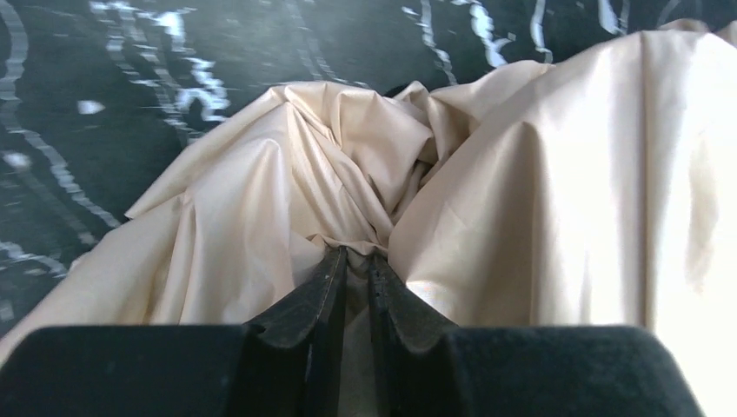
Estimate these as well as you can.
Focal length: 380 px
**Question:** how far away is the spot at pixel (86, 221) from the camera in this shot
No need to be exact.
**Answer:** The depth is 13 centimetres.

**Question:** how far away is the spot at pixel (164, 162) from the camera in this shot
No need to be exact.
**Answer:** The depth is 13 centimetres.

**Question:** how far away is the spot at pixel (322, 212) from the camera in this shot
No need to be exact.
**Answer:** The depth is 14 centimetres.

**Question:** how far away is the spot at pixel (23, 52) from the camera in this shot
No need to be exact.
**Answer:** The depth is 11 centimetres.

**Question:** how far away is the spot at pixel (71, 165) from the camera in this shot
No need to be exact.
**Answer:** The depth is 12 centimetres.

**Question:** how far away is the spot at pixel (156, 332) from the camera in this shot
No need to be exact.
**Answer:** The depth is 3 centimetres.

